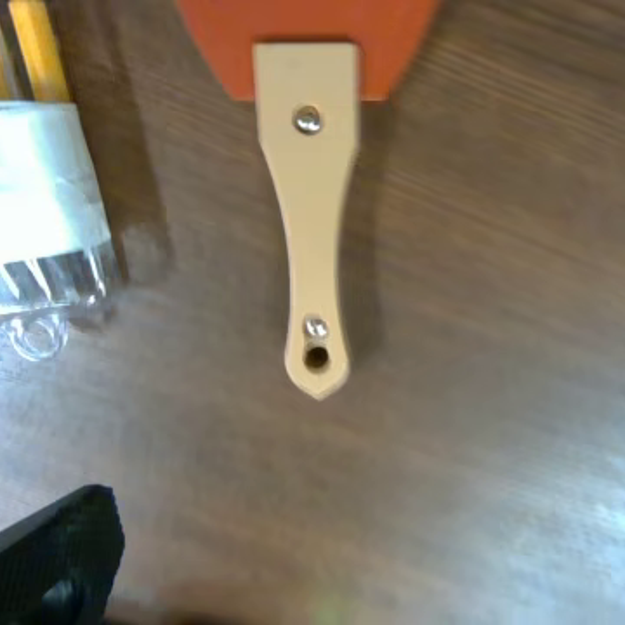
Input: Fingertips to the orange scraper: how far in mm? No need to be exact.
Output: 151 millimeters.
